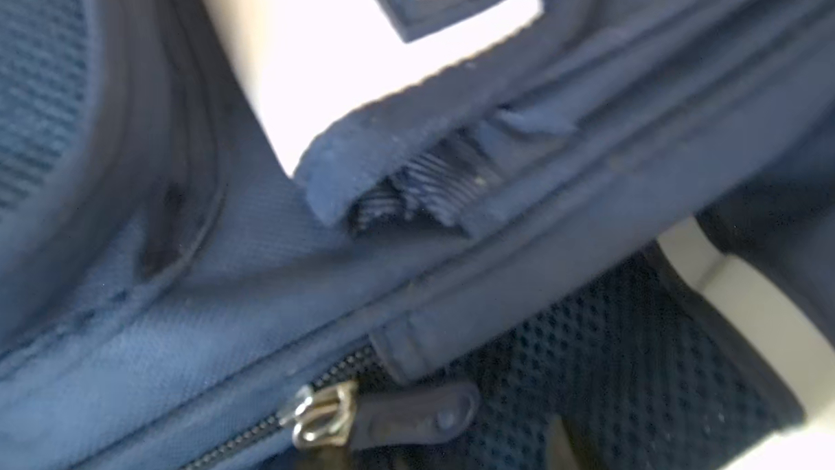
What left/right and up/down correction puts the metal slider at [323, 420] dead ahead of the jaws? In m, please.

Shift 0.022 m left and 0.014 m up.

